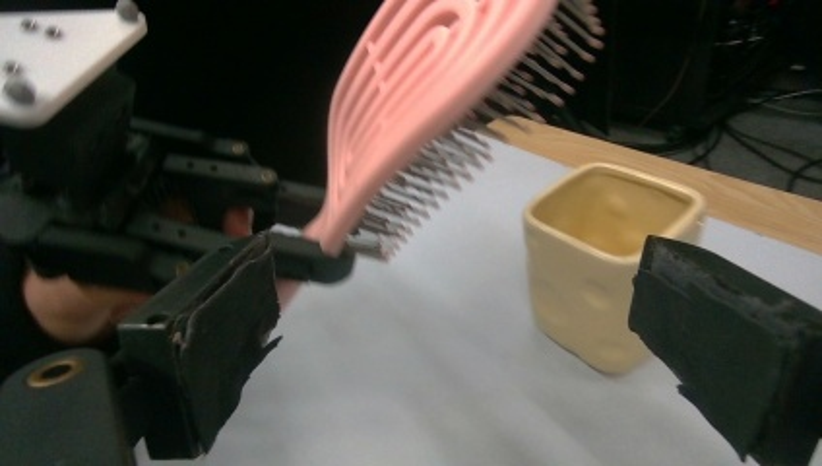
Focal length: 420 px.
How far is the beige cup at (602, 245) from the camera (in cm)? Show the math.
Real size ≈ 12.5 cm
Opposite edges: (561, 344), (633, 172)
Size in the image = √((633 - 561)² + (344 - 172)²) = 186 px
Distance = focal length · real size / size in the image = 420 · 12.5 / 186 = 28.2 cm
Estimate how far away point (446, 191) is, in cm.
50.5
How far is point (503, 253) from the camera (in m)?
0.403
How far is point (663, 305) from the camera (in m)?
0.083
